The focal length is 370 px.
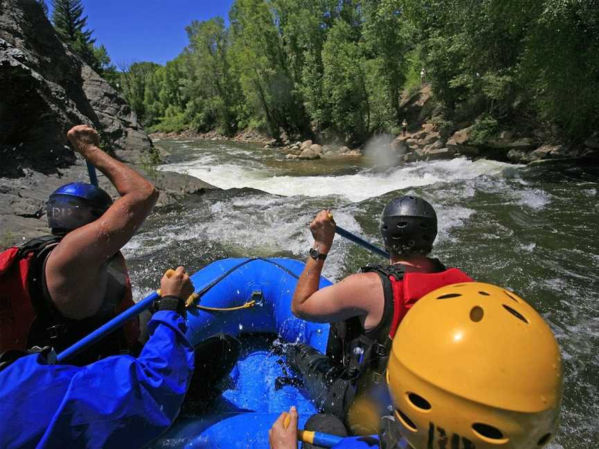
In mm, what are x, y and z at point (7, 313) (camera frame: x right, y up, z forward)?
(-1262, -385, 1615)

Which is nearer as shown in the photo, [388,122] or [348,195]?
[348,195]

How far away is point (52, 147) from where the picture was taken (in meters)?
10.3

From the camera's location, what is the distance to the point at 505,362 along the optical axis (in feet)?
3.10

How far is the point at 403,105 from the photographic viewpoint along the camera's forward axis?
22.5 m

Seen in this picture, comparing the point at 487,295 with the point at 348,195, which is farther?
the point at 348,195

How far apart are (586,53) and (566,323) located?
8317 millimetres

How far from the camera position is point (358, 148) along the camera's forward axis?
75.3ft

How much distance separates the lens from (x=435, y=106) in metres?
19.4

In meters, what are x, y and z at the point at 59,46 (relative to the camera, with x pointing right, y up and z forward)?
(-10.11, 7.54, 15.79)

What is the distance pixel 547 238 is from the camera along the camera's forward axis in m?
6.38

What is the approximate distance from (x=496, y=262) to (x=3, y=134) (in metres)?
11.2

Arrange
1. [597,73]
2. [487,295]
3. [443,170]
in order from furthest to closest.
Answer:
[443,170] → [597,73] → [487,295]

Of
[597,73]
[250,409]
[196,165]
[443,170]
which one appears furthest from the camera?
[196,165]

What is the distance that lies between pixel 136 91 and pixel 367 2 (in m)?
56.6

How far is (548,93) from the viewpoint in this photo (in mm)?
10977

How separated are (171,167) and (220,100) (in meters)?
24.2

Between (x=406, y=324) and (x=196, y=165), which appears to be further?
(x=196, y=165)

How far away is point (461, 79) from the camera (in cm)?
1489

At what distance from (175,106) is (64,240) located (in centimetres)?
6215

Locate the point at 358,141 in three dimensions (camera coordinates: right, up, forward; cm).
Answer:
(373, 525, 2350)

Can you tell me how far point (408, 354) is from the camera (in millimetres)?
1062

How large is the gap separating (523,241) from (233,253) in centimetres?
493
